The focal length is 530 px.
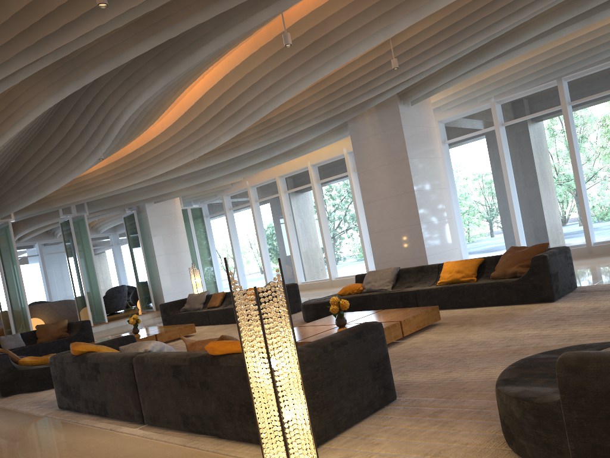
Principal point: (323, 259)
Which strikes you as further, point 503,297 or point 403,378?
point 503,297

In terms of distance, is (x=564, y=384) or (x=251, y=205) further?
(x=251, y=205)

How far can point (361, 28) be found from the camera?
6506 mm

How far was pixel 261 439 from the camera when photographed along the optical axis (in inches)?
95.2

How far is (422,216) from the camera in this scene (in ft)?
32.8

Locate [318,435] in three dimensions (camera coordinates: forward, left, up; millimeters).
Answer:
(3067, 28, -1018)

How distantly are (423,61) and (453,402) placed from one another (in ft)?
19.3

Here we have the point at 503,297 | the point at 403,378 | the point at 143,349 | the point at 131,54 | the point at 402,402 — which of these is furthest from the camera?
the point at 503,297

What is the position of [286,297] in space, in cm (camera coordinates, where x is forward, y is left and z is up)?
(241, 17, -17)

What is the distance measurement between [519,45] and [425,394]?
6.52 meters

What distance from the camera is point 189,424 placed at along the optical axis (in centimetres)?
378

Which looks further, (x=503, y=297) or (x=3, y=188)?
(x=3, y=188)

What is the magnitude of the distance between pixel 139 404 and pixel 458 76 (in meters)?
7.48

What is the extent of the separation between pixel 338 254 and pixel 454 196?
13.2ft

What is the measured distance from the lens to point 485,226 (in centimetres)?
1189

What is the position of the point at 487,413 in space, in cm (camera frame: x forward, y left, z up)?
(311, -97, -91)

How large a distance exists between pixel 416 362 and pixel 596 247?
723 centimetres

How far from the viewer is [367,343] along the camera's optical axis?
3.48 m

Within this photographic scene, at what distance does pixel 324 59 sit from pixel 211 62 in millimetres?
1585

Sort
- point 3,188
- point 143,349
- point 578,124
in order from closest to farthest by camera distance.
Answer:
point 143,349, point 578,124, point 3,188

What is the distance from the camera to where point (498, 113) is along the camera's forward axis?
11.2m

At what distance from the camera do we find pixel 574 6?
22.4 ft

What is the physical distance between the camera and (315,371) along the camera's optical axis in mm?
3107
